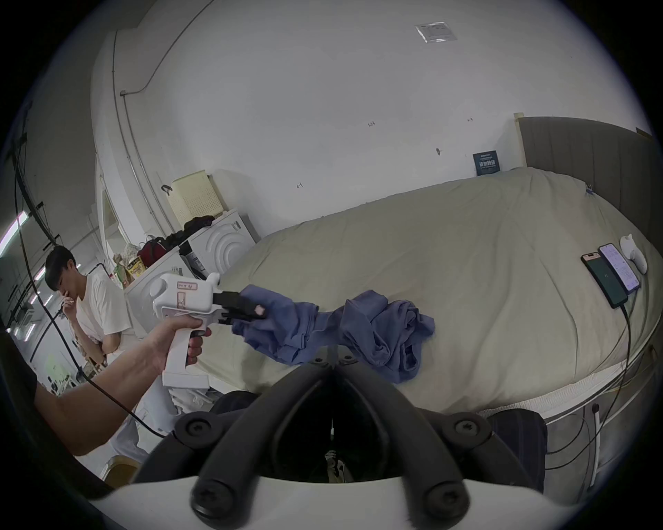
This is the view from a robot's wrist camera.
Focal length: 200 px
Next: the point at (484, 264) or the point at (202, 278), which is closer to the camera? The point at (484, 264).
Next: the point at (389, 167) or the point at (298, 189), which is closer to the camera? The point at (389, 167).
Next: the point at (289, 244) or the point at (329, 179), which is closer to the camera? The point at (289, 244).
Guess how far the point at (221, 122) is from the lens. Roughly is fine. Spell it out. One thousand one hundred eighty-four millimetres.
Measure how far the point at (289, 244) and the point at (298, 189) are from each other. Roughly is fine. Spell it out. Five hundred forty-nine millimetres.
